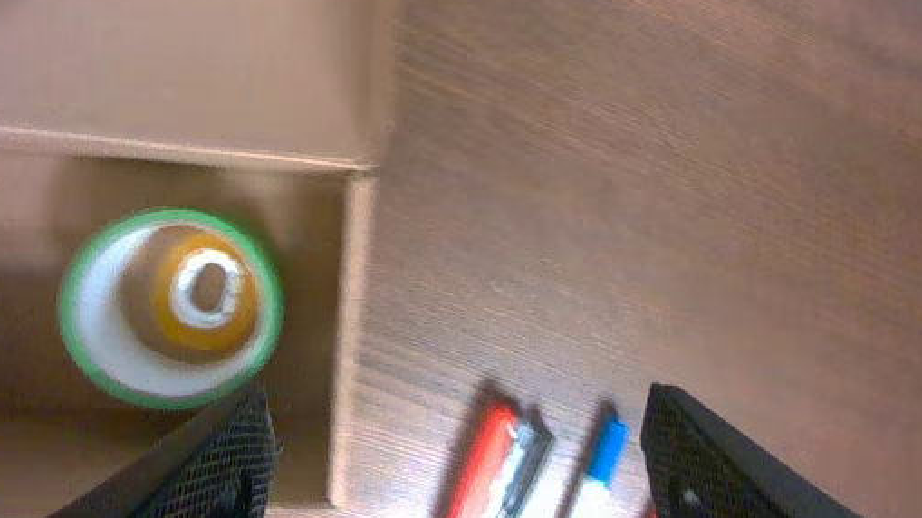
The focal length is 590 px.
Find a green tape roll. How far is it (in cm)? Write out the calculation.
Position in the image: (151, 379)
Opposite edges: (170, 209), (170, 408)
Span in pixels = 408 − 209 = 199 px
Real span ≈ 9.0 cm
Distance from the camera = focal length × real span / span in pixels = 590 × 9.0 / 199 = 26.7 cm
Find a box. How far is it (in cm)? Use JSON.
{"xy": [138, 37], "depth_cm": 22.9}
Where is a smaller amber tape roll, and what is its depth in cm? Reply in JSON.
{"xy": [220, 339], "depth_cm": 30.4}
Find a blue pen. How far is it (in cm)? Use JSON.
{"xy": [595, 486], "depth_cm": 34.5}
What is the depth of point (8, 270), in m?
0.289
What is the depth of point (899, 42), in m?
0.404
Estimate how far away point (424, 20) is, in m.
0.333
